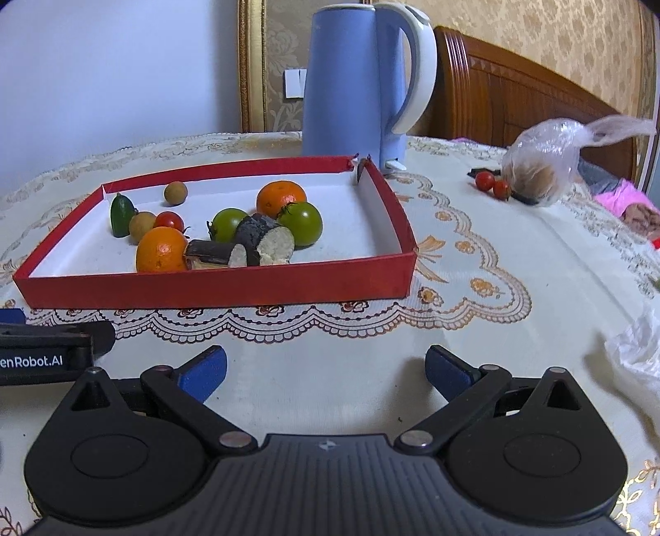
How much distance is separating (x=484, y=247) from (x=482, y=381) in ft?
0.66

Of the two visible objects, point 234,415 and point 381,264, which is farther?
point 381,264

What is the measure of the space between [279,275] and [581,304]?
235 mm

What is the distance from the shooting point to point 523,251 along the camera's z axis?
0.806 ft

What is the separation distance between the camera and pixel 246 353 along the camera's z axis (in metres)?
0.16

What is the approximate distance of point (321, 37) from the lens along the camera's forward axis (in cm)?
29.8

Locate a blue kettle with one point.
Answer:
(355, 87)

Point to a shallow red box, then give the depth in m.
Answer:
[215, 287], 0.170 m

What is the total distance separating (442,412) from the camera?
66 millimetres

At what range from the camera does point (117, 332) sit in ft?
0.54

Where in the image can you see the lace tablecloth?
[474, 330]

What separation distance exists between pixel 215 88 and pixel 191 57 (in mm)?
137

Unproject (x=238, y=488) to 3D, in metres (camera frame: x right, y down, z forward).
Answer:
(-0.015, 0.036, 0.042)

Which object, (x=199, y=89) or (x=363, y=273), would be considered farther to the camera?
(x=199, y=89)

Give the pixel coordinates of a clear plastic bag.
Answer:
[545, 165]

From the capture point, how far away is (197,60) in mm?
712

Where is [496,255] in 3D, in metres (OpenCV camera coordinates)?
(0.147, -0.017, 0.239)

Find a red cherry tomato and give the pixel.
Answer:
(169, 221)

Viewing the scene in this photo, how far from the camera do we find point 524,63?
2.666 ft

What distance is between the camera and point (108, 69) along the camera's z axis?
62.4cm

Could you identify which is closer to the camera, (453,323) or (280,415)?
(280,415)

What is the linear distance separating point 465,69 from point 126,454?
1.14 metres
